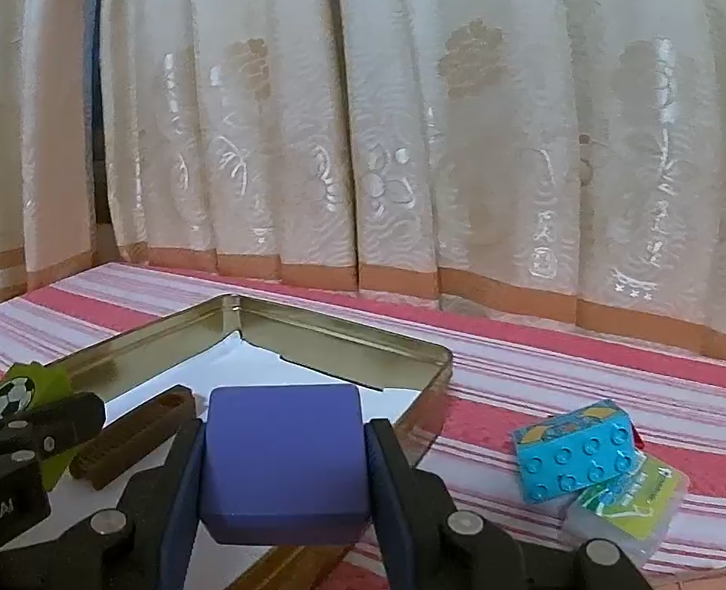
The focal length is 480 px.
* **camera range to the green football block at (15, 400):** 13.7 centimeters
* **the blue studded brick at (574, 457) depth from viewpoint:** 21.4 centimeters
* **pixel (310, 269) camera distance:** 54.5 centimeters
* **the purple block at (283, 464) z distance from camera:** 10.3 centimeters
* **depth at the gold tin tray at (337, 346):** 34.8 centimeters
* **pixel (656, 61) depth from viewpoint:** 34.8 centimeters
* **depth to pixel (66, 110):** 51.8 centimeters
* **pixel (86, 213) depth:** 60.1 centimeters
